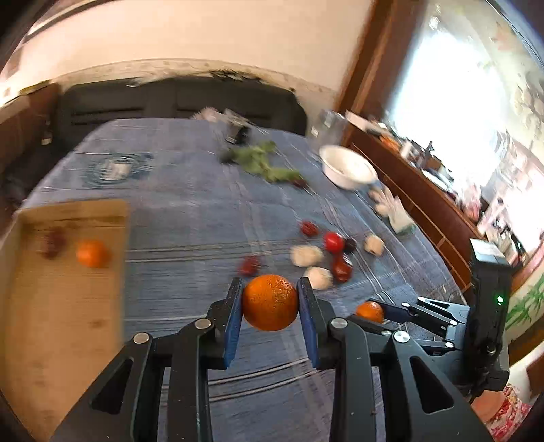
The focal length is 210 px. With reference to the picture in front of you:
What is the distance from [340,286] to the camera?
0.256 meters

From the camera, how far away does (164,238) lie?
236 mm

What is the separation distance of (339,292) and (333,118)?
473mm

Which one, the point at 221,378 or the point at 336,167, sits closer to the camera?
the point at 221,378

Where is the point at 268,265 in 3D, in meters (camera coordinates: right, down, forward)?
(-0.003, 0.045, 0.253)

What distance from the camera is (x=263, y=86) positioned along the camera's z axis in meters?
1.162

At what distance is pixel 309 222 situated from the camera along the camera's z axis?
31.9cm

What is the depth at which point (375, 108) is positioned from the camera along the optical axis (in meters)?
1.036

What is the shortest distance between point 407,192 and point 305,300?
857mm

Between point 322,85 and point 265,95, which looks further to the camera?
point 322,85

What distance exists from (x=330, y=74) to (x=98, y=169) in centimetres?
170.4

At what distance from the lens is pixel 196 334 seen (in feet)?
0.228

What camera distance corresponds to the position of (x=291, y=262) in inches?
10.53

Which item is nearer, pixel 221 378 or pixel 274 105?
pixel 221 378

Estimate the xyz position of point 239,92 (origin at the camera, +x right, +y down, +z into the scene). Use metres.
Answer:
(-0.196, -0.858, 1.107)

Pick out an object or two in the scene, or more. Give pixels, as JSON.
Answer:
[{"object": "cardboard tray", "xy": [51, 306]}]

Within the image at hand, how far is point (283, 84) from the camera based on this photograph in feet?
4.245

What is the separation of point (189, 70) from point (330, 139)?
122.8 cm
